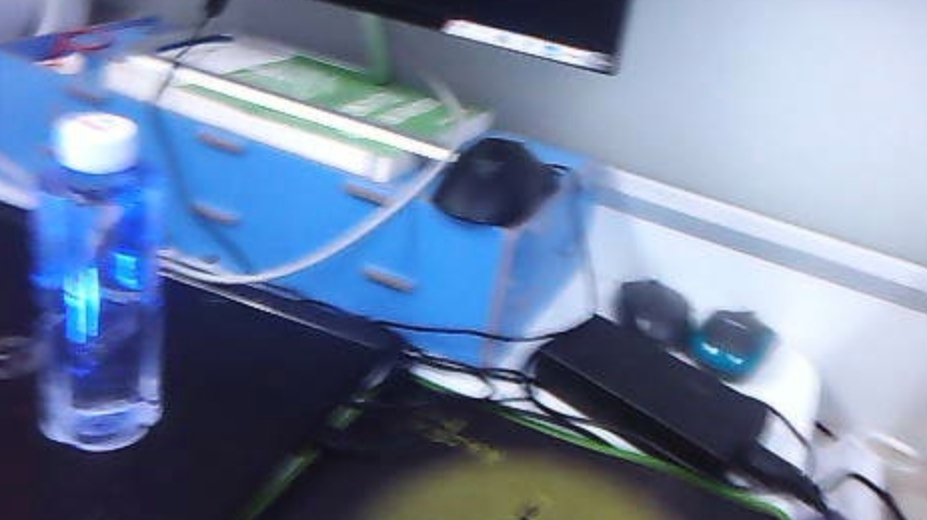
[INFO] pixel of the bottle: x=97, y=285
